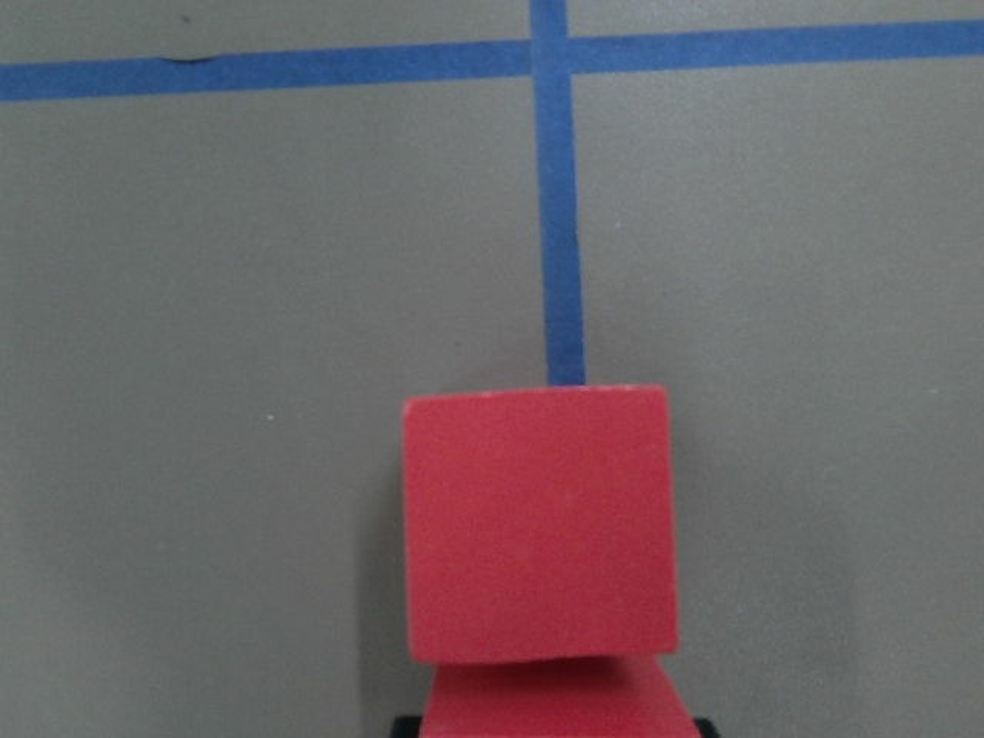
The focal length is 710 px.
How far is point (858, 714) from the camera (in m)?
0.178
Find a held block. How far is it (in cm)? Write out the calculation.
Location: (552, 703)
Edge pixels: (431, 697), (677, 697)
Apparent size = 677 − 431 = 246 px
Real size ≈ 4.9 cm
Distance = focal length × real size ÷ apparent size = 710 × 4.9 ÷ 246 = 14.1 cm
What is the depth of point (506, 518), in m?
0.132
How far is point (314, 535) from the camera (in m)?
0.181
